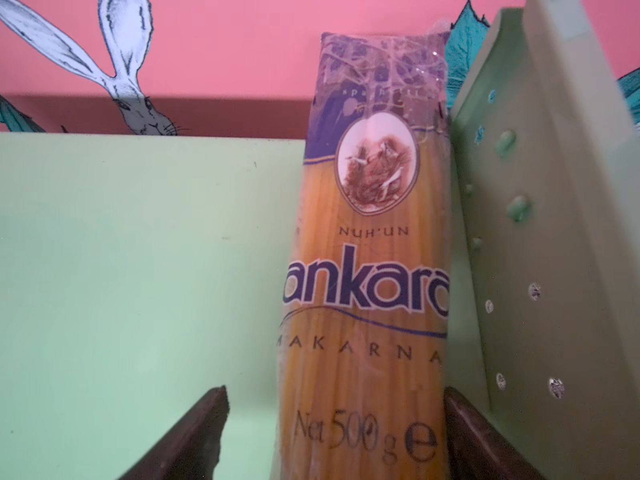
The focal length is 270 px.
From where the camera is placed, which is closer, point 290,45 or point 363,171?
point 363,171

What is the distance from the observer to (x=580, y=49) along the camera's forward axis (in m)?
0.074

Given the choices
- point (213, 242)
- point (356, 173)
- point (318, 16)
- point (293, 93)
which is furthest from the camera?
point (293, 93)

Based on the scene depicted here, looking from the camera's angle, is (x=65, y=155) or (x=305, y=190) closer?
(x=305, y=190)

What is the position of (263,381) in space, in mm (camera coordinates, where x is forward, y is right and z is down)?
(125, -26, 62)

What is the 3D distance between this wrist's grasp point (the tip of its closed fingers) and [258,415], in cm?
4.6

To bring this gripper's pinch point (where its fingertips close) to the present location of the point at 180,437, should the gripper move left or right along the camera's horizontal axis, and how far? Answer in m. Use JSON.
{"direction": "left", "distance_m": 0.038}

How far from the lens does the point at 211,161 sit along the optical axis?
6.80 inches

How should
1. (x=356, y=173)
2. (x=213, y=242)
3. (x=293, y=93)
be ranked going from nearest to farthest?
(x=356, y=173) < (x=213, y=242) < (x=293, y=93)

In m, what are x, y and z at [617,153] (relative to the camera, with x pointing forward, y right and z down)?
(0.062, 0.071, -0.020)

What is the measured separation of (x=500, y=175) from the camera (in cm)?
11.9

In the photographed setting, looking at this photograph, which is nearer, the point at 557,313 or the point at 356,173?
the point at 557,313

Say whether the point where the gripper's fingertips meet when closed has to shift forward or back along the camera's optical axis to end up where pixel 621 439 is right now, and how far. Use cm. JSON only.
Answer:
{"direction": "back", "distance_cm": 3.0}

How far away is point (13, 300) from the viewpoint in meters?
0.148

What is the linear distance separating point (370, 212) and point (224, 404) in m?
0.087

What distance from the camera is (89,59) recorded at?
308 millimetres

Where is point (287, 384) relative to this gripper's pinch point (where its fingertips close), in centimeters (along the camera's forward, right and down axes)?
(0.3, -1.4, -0.5)

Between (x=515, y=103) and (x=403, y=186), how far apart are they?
0.053 metres

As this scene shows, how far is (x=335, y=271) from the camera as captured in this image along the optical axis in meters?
0.107

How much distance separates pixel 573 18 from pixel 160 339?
0.196m

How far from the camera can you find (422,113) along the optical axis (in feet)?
0.460

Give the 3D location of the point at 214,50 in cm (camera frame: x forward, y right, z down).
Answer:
(29.2, -11.0, -18.5)

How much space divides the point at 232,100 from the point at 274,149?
0.215m

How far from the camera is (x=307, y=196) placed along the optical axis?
124 millimetres

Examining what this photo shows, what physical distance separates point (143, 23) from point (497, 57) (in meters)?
0.319

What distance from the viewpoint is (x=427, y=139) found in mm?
133

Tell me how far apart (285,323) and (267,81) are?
295mm
